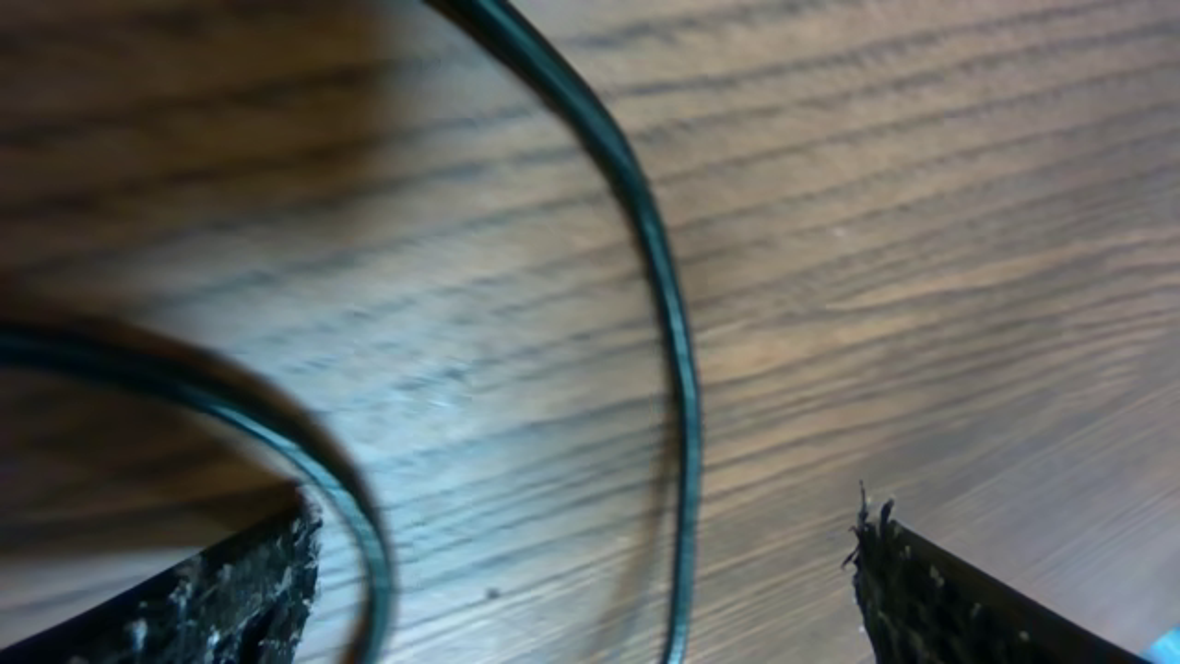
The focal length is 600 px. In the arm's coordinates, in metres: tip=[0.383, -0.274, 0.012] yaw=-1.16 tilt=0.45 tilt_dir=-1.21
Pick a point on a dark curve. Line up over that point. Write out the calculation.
Dark curve: pixel (39, 347)
Going straight down, the gripper lands at: (539, 467)
Error right in the image ≈ -0.061 m
Error up in the image ≈ 0.041 m
Image right, in the arm's axes = (cos(yaw), sin(yaw)) = (cos(-1.16), sin(-1.16)) = (0.399, -0.917)
Image up, in the arm's axes = (-sin(yaw), cos(yaw)) = (0.917, 0.399)
Move = error right × image right + error up × image up = -0.061 × (0.399, -0.917) + 0.041 × (0.917, 0.399) = (0.013, 0.072) m
New position = tip + move = (0.383, -0.274) + (0.013, 0.072) = (0.396, -0.202) m
Length of the move = √(0.013² + 0.072²) = 0.073 m
Lined up already (within 0.02 m)? 0.073 ≥ 0.02, so no
